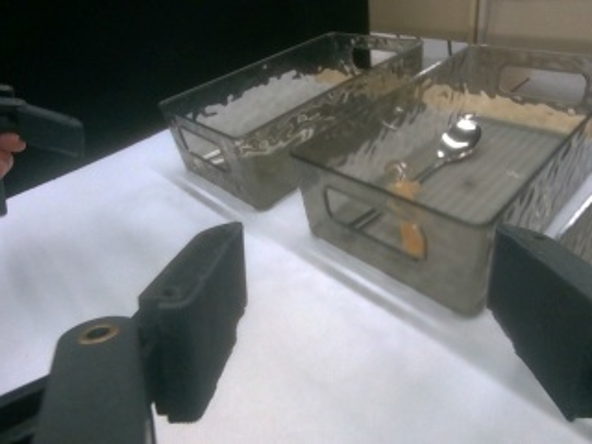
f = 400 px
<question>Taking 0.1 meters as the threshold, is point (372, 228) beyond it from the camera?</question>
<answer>yes</answer>
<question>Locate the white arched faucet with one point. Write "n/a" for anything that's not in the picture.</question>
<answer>n/a</answer>
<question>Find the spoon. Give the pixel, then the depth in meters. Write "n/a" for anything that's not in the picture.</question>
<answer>(452, 139), 0.36 meters</answer>
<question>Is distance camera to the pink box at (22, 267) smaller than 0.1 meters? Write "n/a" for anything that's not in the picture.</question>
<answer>n/a</answer>
